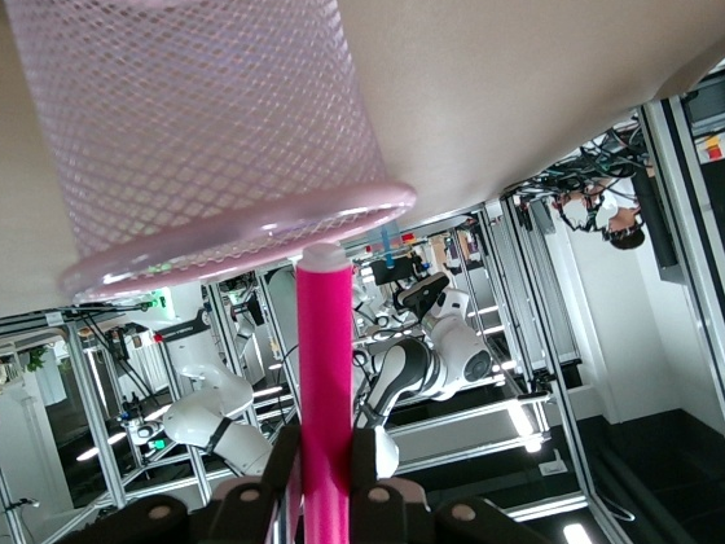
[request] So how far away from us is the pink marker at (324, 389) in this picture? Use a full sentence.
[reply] From the lens, the pink marker at (324, 389) is about 13.3 centimetres away.
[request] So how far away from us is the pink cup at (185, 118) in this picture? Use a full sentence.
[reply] From the lens, the pink cup at (185, 118) is about 11.8 centimetres away.
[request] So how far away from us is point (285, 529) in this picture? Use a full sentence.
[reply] From the lens, point (285, 529) is about 12.8 centimetres away.
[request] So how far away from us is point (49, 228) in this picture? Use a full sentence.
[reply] From the lens, point (49, 228) is about 42.1 centimetres away.
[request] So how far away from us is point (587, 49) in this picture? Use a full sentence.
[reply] From the lens, point (587, 49) is about 36.7 centimetres away.
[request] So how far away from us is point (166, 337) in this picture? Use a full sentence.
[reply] From the lens, point (166, 337) is about 119.5 centimetres away.
